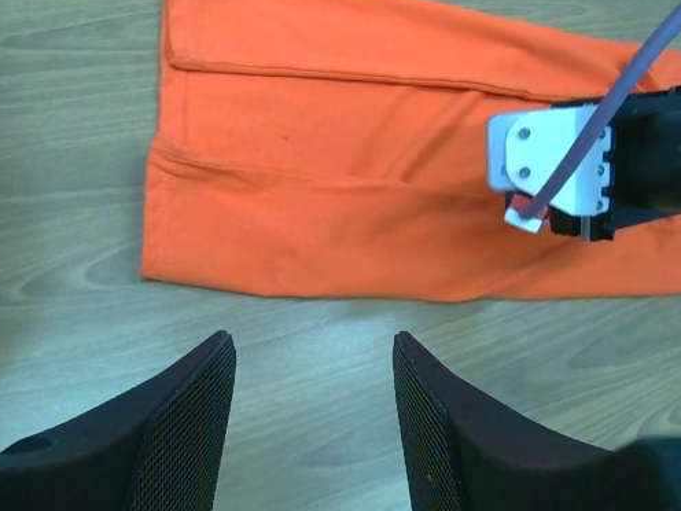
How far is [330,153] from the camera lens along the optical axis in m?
0.399

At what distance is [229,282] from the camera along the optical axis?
0.343 metres

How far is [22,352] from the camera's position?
0.984 ft

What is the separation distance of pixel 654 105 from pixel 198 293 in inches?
11.64

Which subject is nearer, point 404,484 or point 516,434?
point 516,434

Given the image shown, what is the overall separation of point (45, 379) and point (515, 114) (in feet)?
0.969

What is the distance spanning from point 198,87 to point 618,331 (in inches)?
14.72

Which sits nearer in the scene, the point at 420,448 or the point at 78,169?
the point at 420,448

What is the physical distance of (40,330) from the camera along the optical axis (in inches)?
12.05

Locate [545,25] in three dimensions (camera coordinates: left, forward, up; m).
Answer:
(-0.192, 0.509, 0.215)

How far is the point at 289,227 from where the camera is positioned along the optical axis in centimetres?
36.3

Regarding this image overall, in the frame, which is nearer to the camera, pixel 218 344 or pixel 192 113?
pixel 218 344

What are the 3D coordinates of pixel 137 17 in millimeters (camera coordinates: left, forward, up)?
(145, 386, 170)

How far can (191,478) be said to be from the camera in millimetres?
100

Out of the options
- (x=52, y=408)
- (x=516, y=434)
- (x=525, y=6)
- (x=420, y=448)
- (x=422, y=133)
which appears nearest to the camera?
(x=516, y=434)

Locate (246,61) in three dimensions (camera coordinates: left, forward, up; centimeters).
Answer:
(6.8, 39.5, 14.1)

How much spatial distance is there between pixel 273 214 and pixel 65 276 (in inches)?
5.30

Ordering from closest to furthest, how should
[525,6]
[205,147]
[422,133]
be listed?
[205,147] → [422,133] → [525,6]

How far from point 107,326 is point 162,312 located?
0.033 metres

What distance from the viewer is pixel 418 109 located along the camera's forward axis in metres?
0.435

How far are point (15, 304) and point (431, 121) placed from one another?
0.320 m

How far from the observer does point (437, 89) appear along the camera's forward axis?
1.462 feet

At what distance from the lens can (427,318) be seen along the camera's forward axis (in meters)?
0.382
